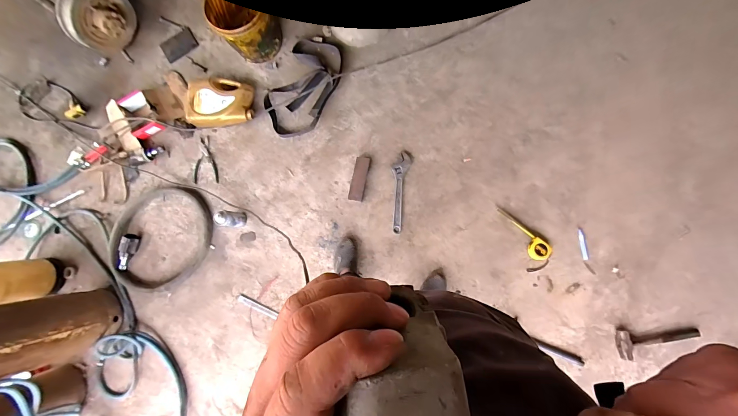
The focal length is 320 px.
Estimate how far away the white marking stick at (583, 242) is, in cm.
134.9
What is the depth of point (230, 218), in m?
1.39
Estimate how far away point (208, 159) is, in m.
1.57
